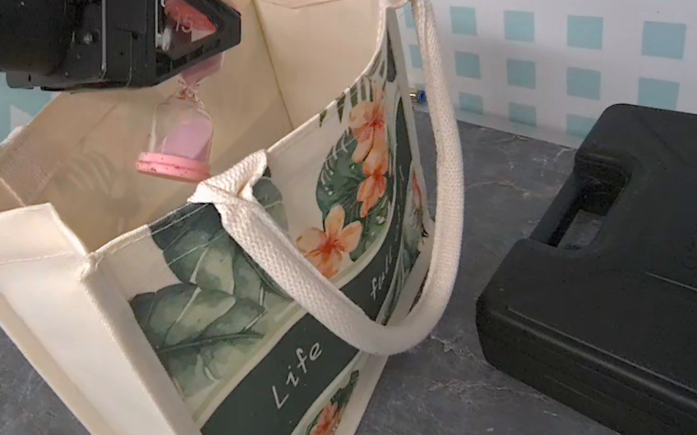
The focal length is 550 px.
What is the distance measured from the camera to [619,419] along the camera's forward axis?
1.218 ft

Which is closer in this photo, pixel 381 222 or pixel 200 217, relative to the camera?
pixel 200 217

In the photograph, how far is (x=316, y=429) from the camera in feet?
1.138

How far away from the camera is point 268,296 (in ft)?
0.902

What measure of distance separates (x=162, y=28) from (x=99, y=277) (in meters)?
0.115

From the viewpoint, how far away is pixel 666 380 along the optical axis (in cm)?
33.6

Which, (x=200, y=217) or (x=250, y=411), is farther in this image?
(x=250, y=411)

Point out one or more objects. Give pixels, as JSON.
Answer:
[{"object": "pink hourglass", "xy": [179, 130]}]

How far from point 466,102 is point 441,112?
0.365m

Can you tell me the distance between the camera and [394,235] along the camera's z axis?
347mm

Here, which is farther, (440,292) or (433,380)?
(433,380)

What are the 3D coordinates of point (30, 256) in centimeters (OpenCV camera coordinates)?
(-15.3, 1.8, 24.4)

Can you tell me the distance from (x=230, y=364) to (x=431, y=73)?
18.4 centimetres

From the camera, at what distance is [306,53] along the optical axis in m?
0.403

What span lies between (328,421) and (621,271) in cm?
20.2

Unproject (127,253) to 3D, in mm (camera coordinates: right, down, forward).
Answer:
(-85, 13, 201)

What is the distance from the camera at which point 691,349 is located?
1.127 feet

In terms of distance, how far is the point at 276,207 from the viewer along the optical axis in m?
0.242
